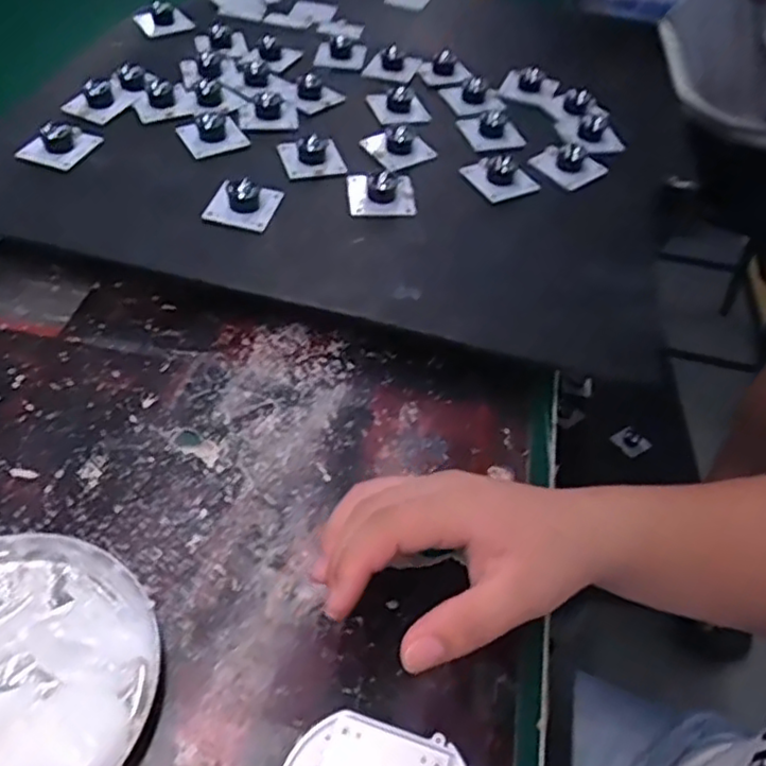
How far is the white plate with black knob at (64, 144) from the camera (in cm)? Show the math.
Edges: (15, 157), (103, 138)
Actual span: about 6.3 cm
Span in pixels = sqrt((103 - 15)^2 + (157 - 138)^2) = 90 px
Focal length: about 710 px
Distance from the camera = focal length * actual span / span in pixels = 710 * 6.3 / 90 = 49.7 cm
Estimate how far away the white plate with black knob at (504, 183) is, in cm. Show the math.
Edges: (459, 169), (540, 188)
Actual span: about 6.0 cm
Span in pixels = sqrt((540 - 459)^2 + (188 - 169)^2) = 83 px
Distance from the camera = focal length * actual span / span in pixels = 710 * 6.0 / 83 = 51.3 cm
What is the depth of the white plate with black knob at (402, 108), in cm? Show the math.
Edges: (366, 98), (430, 118)
Actual span: about 5.4 cm
Span in pixels = sqrt((430 - 366)^2 + (118 - 98)^2) = 67 px
Distance from the camera = focal length * actual span / span in pixels = 710 * 5.4 / 67 = 57.2 cm
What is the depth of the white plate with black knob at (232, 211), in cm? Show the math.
Edges: (214, 196), (272, 217)
Actual span: about 4.2 cm
Span in pixels = sqrt((272 - 214)^2 + (217 - 196)^2) = 62 px
Distance from the camera = focal length * actual span / span in pixels = 710 * 4.2 / 62 = 48.1 cm
